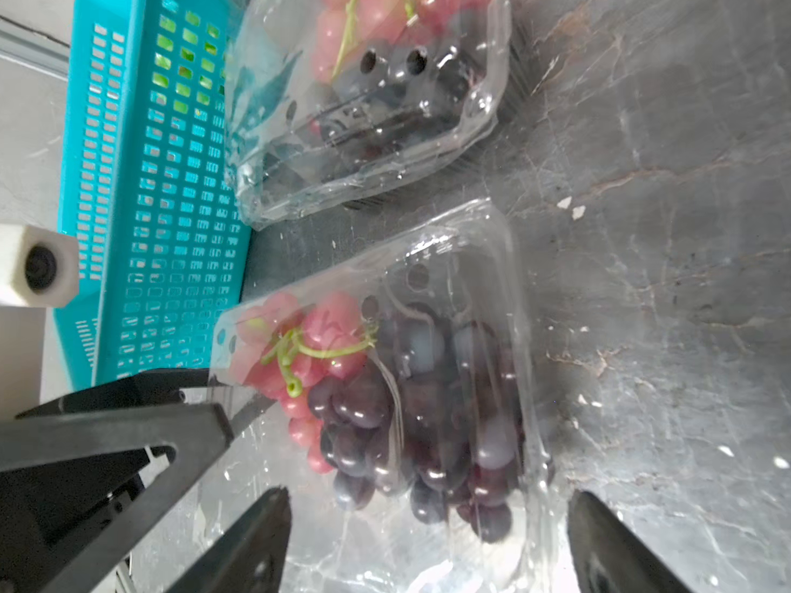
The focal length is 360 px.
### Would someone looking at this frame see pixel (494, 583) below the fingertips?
Yes.

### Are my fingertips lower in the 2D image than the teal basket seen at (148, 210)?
Yes.

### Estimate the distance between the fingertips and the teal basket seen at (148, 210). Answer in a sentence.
The gap from the gripper tips to the teal basket seen at (148, 210) is around 273mm.

